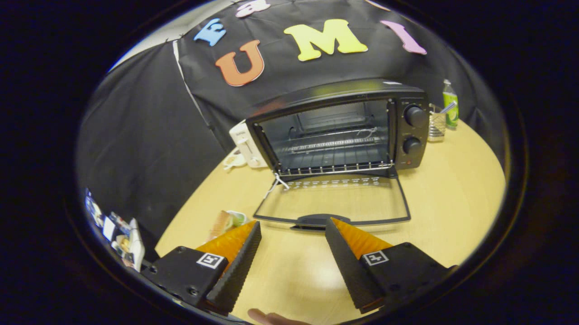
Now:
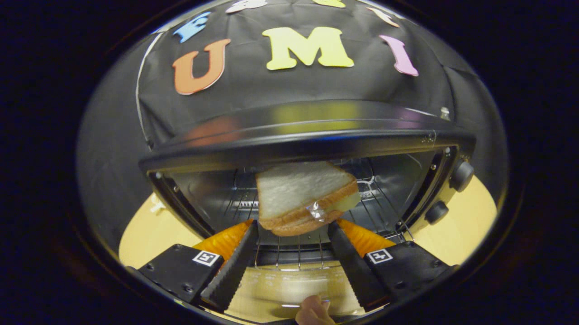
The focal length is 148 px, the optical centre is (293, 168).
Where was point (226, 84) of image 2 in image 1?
[269, 75]
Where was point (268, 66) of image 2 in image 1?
[300, 58]
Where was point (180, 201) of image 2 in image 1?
[263, 137]
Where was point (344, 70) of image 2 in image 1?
[361, 54]
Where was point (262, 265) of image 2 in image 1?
[302, 179]
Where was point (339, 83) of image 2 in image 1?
[359, 65]
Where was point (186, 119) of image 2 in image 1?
[243, 104]
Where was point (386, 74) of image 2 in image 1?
[398, 54]
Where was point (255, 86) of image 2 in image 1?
[294, 74]
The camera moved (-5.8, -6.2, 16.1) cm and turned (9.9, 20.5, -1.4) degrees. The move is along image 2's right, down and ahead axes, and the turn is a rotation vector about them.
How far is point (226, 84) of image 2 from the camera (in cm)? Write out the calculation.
Same point in image 1: (269, 75)
Lens distortion: too large to triangulate
Depth by eye ≈ 44.2 cm
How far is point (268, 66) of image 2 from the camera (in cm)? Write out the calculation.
Same point in image 1: (300, 58)
Lens distortion: too large to triangulate
Depth by eye ≈ 42.0 cm
